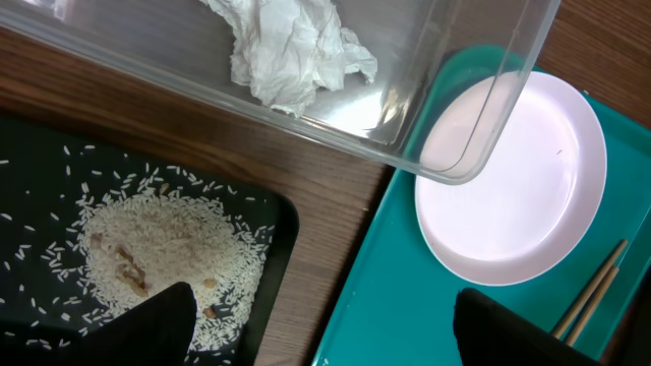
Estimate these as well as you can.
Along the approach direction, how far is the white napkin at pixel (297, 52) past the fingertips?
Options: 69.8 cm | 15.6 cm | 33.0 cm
15.6 cm
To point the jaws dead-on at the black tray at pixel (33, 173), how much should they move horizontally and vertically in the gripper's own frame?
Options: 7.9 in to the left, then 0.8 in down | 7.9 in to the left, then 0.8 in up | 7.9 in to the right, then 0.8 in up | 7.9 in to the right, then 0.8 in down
7.9 in to the left, then 0.8 in down
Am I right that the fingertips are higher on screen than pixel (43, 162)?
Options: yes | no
no
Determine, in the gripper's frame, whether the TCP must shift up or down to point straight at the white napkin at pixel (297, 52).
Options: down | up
up
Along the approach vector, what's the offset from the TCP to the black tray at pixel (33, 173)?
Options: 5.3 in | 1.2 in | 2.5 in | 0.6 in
5.3 in
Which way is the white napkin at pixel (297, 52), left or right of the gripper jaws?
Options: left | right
left
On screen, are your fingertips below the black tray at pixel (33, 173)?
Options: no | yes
yes
